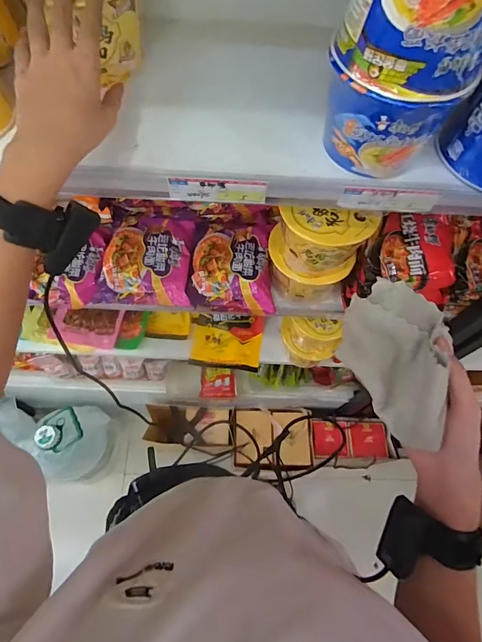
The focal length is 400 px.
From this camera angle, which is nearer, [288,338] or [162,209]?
[162,209]

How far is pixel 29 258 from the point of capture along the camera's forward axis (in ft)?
1.16

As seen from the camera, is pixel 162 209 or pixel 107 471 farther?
pixel 107 471

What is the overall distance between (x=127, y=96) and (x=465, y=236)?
530mm

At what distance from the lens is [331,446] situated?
1.34 m

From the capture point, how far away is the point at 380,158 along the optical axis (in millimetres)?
390

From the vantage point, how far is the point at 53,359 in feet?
3.70

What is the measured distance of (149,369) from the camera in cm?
116.8

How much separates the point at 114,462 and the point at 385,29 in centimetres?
150.0

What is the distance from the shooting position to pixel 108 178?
0.42 m

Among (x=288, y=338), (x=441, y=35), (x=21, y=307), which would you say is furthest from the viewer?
(x=288, y=338)

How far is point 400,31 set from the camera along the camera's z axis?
0.933ft

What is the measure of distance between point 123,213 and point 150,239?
0.08 m

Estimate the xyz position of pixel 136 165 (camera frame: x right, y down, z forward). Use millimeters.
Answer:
(-114, -171, 425)

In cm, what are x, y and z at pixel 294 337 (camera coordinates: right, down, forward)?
(11.2, 3.0, 86.6)

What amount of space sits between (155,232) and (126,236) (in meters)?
0.05

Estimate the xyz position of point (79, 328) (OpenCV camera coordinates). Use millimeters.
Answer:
(-381, 14, 955)

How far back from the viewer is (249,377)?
116.2 centimetres

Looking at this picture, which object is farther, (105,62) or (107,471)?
(107,471)

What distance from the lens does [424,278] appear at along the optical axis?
57.5 cm

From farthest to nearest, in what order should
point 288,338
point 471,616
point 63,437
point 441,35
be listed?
point 63,437 → point 288,338 → point 471,616 → point 441,35

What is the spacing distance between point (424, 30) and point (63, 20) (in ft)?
1.03

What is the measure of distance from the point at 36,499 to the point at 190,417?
1036 millimetres
